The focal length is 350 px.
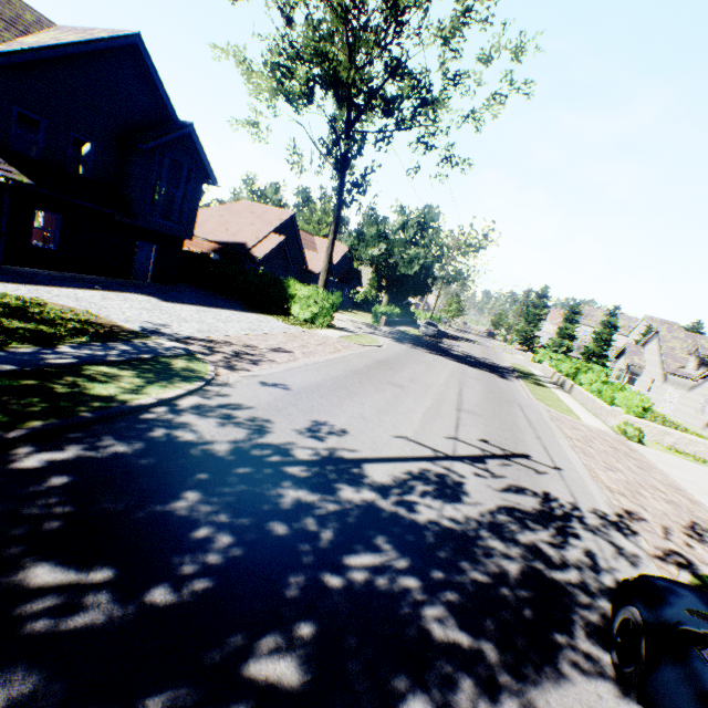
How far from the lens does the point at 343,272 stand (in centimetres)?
4753

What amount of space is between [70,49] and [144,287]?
986 centimetres

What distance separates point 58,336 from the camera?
8.68m

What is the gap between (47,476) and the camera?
14.0 ft

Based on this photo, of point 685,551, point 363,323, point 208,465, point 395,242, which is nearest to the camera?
point 208,465

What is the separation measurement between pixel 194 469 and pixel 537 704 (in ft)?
15.4

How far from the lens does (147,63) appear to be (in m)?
16.8

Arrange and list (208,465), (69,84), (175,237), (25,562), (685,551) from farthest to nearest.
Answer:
(175,237)
(69,84)
(685,551)
(208,465)
(25,562)

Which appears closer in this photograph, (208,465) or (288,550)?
(288,550)

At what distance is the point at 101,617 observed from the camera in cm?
293

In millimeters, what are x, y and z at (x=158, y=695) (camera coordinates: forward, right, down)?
(2545, -1404, 2453)

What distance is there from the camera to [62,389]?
240 inches

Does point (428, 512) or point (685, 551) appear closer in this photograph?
point (428, 512)

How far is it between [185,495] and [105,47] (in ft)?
66.0

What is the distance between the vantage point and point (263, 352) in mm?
12469

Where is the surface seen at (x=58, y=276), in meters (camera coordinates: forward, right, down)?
(15.61, -13.05, -3.44)

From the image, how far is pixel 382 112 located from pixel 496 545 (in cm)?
2059

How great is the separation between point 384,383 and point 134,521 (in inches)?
392

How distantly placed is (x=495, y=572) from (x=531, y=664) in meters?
1.21

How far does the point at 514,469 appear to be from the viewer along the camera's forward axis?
28.0ft

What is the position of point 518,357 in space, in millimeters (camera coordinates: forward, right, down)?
(45500, 21115, 498)

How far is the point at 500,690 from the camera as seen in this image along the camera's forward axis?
10.7ft

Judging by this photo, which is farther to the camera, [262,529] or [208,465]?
[208,465]
